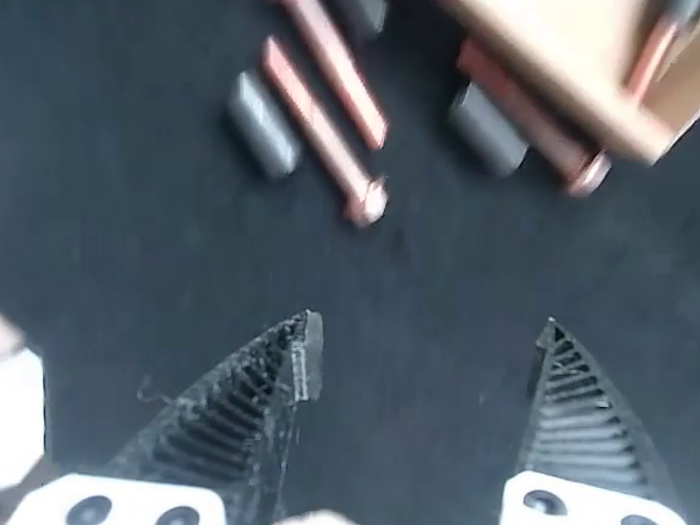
- does the camera sit more than 100 millimetres from the point at x=123, y=499
Yes or no?
- No
- How far is the point at x=242, y=291 from me, looking through this camera?
- Its depth is about 254 millimetres.
- how far the point at x=699, y=238 from the point at x=242, y=291
- roughly 209 millimetres
